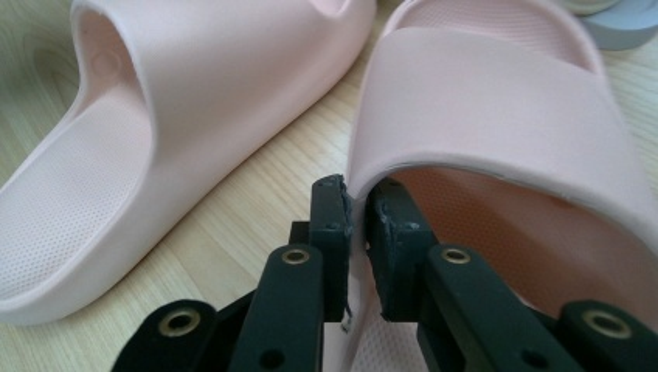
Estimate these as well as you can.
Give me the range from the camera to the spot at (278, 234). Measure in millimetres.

166 millimetres

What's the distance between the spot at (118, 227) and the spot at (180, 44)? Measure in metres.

0.086 metres

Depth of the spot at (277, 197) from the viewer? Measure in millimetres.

174 millimetres

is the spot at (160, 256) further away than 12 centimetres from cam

yep

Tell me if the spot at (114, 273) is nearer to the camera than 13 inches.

yep

